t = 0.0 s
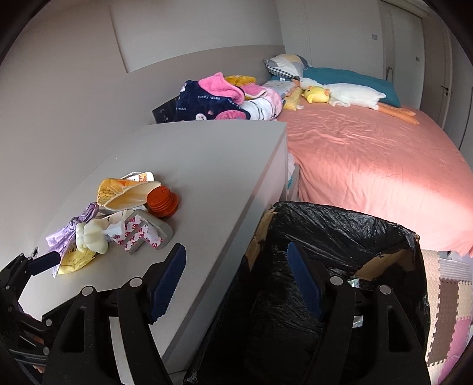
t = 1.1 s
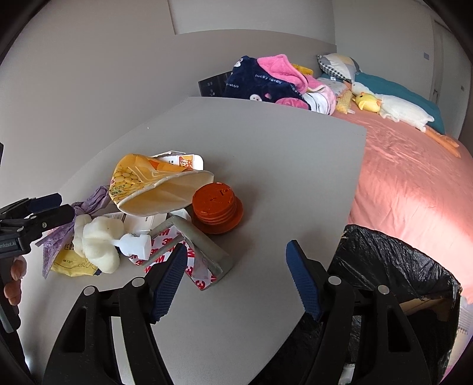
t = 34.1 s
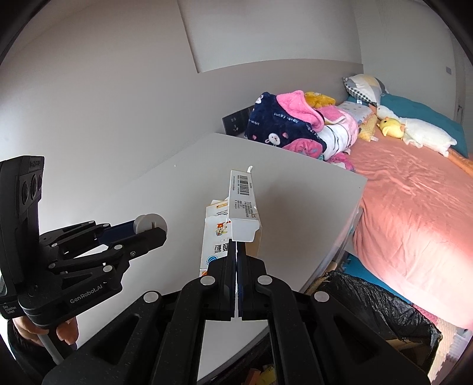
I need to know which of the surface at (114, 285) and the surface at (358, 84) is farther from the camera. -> I'd go with the surface at (358, 84).
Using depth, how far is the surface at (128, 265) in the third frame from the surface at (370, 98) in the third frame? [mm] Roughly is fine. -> It's about 1836mm.
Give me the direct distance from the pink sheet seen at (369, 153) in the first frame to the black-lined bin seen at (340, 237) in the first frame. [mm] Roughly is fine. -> Just about 654mm.
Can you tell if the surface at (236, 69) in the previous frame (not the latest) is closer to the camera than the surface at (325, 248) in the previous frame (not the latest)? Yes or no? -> no
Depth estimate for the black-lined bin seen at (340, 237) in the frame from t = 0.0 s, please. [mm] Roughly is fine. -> 304mm or so.
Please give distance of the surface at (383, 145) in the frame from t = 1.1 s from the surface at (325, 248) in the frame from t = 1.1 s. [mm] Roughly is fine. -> roughly 902mm
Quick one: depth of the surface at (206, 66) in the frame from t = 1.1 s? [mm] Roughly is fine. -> The camera is 478mm from the surface at (206, 66) in the frame from t = 1.1 s.
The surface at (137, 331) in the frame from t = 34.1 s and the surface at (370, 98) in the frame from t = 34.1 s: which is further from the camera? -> The surface at (370, 98) in the frame from t = 34.1 s is farther.
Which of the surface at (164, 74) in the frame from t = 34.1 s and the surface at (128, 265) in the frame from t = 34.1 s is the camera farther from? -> It would be the surface at (164, 74) in the frame from t = 34.1 s.
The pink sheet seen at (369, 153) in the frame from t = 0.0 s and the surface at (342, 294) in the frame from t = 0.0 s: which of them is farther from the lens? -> The pink sheet seen at (369, 153) in the frame from t = 0.0 s lies farther out.
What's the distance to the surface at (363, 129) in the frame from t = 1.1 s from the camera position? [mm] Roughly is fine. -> That's 252mm.
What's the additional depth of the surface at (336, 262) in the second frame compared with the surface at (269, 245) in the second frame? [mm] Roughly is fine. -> It's 136mm deeper.
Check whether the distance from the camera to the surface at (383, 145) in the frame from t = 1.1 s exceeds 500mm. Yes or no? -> yes
